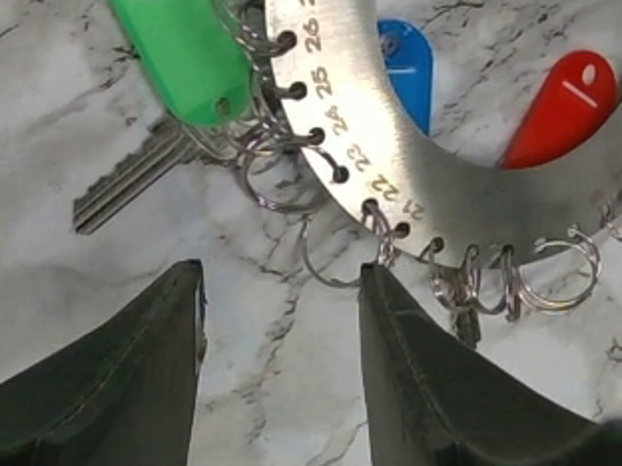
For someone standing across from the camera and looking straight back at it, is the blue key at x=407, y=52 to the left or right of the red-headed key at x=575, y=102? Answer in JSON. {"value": "right"}
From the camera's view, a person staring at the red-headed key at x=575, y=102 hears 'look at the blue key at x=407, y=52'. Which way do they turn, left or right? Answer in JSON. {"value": "left"}
